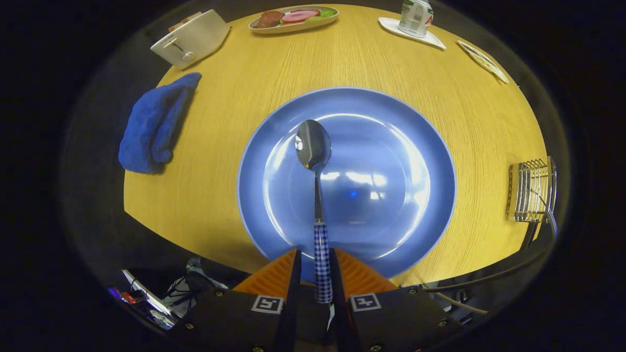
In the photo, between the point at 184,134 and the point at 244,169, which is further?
the point at 184,134

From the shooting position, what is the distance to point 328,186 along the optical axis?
0.164 meters

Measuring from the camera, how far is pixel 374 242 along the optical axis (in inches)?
5.87

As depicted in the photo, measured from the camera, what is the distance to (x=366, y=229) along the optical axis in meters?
0.153

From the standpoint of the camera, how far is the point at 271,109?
0.630 feet

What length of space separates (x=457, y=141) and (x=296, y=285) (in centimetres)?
24.0

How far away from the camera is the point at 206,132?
0.206 m

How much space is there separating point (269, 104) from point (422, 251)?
9.87 inches

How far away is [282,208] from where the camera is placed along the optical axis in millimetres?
164

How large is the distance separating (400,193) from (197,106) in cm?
32.8

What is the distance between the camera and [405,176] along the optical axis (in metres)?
0.153

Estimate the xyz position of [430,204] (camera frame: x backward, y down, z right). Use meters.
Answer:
(-0.141, 0.031, 0.115)

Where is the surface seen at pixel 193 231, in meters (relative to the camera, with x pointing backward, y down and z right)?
(-0.187, 0.084, -0.167)

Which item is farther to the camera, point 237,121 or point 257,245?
point 237,121

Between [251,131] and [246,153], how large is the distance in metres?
0.056

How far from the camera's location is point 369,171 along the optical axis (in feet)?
0.527

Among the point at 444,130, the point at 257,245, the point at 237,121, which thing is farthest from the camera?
the point at 237,121

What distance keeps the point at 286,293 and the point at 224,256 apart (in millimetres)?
142

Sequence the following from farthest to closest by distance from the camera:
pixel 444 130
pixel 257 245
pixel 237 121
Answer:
pixel 237 121 > pixel 444 130 > pixel 257 245

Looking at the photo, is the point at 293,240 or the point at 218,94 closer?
the point at 293,240

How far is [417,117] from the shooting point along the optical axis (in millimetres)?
140

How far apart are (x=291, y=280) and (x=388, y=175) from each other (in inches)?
5.27

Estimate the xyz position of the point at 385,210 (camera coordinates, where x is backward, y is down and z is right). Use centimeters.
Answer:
(-15.3, 3.8, 6.9)
